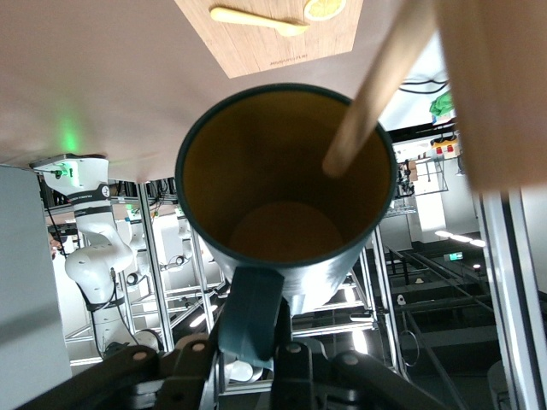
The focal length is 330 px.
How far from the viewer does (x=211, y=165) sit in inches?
5.99

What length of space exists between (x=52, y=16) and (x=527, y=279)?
675 mm

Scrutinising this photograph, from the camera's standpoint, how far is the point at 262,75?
2.210 feet

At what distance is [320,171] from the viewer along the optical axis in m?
0.176

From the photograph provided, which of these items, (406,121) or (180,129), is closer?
(180,129)

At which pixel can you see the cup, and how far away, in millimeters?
[286,192], 199 millimeters

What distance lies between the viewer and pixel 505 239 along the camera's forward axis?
42.3cm

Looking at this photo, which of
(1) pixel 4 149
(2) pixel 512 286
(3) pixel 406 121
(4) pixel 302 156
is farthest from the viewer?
(3) pixel 406 121

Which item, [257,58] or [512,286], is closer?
[512,286]

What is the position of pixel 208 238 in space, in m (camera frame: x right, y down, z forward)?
(-0.023, 0.010, 0.113)

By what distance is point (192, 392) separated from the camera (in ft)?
0.287

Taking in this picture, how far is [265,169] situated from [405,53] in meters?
0.104

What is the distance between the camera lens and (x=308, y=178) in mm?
186

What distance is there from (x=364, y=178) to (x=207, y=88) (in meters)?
0.619

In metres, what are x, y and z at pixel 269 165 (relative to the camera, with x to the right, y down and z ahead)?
(-0.004, -0.023, 0.178)

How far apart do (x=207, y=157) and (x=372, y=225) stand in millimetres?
77

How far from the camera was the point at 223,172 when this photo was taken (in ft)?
0.535

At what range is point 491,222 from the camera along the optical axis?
0.430 metres
